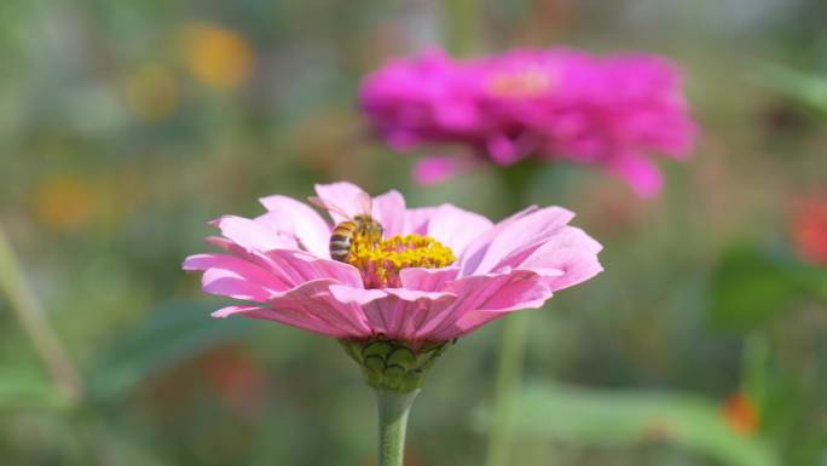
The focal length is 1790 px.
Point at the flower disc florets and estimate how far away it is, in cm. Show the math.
Location: (397, 258)
Opposite edges: (348, 263), (451, 251)
Apparent size = √((451 − 348)² + (263 − 251)²) = 104 px
True size ≈ 2.0 cm
Depth = focal length × true size ÷ apparent size = 1790 × 2.0 ÷ 104 = 34.4 cm
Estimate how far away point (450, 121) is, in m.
0.49
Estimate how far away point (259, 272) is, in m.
0.32
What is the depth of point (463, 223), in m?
0.36
